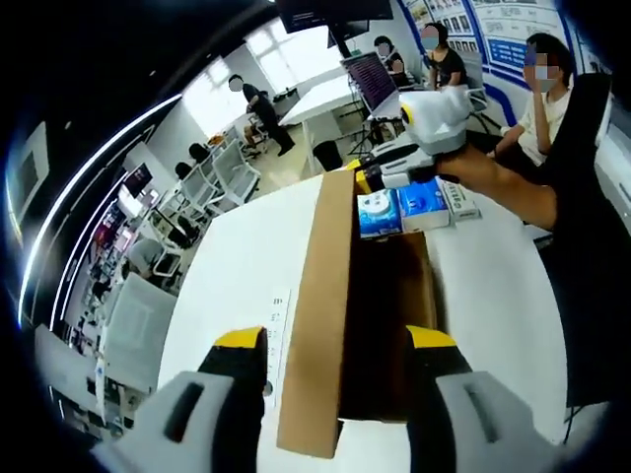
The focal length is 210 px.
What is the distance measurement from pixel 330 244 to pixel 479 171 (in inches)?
7.70

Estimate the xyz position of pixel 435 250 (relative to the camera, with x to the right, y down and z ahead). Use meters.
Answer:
(0.215, 0.023, 0.389)

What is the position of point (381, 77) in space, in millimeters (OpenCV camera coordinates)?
(215, -686, 666)

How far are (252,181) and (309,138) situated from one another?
73.0 cm

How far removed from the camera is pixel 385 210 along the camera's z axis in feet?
1.396

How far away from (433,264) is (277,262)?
15.64 inches

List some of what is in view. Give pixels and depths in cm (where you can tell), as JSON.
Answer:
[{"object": "shoe box", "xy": [385, 324]}, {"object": "raised lid", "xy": [321, 315], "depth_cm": 13.7}]

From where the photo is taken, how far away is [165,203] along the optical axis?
266.7 centimetres

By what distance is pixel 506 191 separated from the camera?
0.188 meters

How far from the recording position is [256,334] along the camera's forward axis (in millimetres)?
97

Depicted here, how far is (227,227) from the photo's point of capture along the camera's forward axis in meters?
0.851

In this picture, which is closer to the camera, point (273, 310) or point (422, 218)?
point (422, 218)

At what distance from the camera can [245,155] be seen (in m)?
3.951

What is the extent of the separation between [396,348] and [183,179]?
2.878 meters

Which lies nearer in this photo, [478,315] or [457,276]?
[478,315]

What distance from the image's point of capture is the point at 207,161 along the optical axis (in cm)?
259.9

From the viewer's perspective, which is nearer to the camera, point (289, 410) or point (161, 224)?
point (289, 410)

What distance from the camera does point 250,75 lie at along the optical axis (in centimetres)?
299.7
